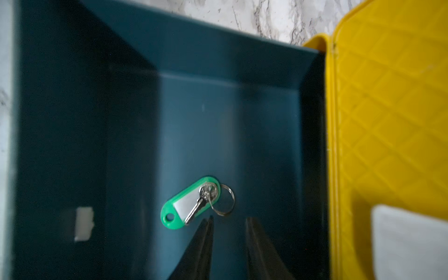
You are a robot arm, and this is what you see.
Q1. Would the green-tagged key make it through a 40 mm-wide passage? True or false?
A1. true

